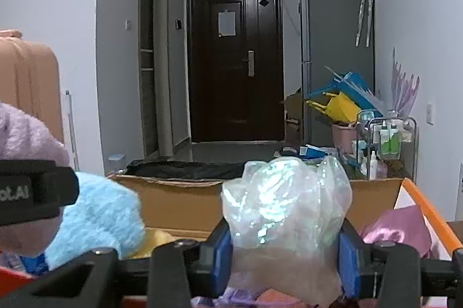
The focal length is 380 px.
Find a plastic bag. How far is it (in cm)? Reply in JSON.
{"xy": [285, 209], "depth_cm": 12.0}
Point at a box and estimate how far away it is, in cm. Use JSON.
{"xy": [183, 209], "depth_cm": 40.1}
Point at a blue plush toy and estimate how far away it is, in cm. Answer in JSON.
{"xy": [104, 216], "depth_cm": 24.3}
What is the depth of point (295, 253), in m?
0.116
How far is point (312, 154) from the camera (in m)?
2.699
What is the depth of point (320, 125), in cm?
281.5
